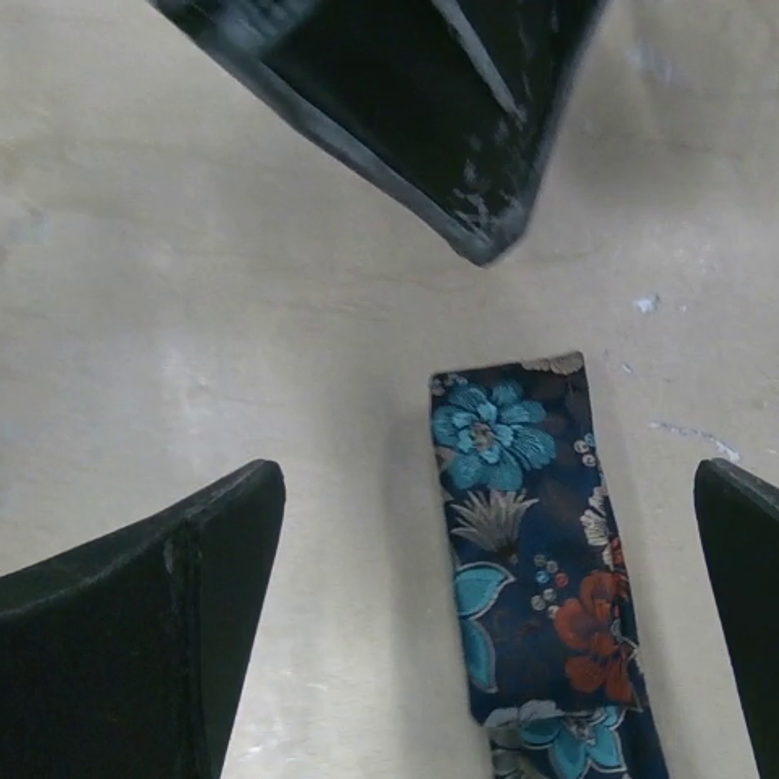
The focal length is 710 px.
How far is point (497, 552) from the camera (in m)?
0.164
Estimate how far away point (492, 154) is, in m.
0.120
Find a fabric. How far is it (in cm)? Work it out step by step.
Position in the image: (541, 583)
Edge pixels: (456, 596), (623, 562)
Apparent size = sqrt((623 - 456)**2 + (596 - 562)**2) = 170 px
Physical size ~ 3.9 cm
Distance from the camera = focal length * physical size / apparent size = 710 * 3.9 / 170 = 16.3 cm
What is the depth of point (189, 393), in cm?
21.6
